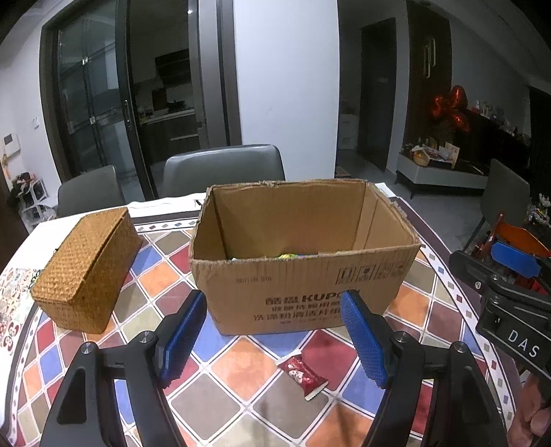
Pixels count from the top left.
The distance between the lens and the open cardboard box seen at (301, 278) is 19.8 centimetres.
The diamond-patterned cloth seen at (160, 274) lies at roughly 36.5 centimetres from the camera.
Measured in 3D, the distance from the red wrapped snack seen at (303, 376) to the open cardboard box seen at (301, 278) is 12.3 centimetres.
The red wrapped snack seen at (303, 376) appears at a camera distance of 20.6 centimetres.
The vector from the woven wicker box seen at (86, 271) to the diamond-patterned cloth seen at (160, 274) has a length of 14.7 centimetres.
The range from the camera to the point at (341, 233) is 35.7 centimetres.
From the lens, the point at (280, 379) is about 22.0 centimetres away.
